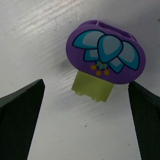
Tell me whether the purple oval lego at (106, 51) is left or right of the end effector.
Right
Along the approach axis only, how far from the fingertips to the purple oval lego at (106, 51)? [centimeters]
0.9 centimetres
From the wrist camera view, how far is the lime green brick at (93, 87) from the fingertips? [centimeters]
0.9 centimetres
